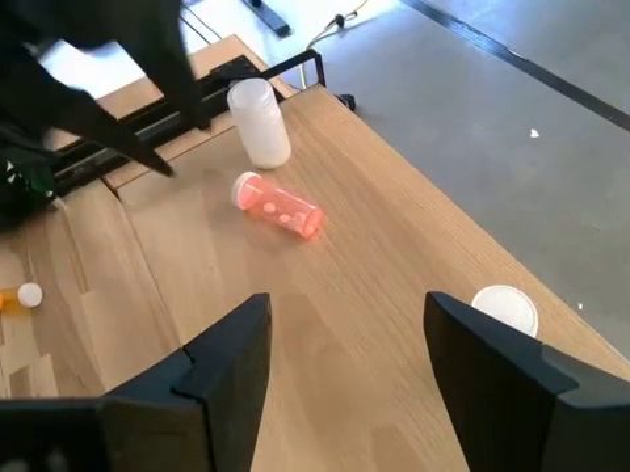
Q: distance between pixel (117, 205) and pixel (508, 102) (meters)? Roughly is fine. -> 1.62 m
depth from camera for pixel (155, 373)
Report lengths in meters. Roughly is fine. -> 0.06 m
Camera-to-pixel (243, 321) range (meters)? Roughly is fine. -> 0.09 m
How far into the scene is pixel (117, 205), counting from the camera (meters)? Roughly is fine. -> 0.54 m
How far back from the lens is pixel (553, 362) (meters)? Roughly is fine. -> 0.07 m
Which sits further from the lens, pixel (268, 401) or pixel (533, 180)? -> pixel (533, 180)
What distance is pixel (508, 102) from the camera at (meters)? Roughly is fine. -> 1.69 m
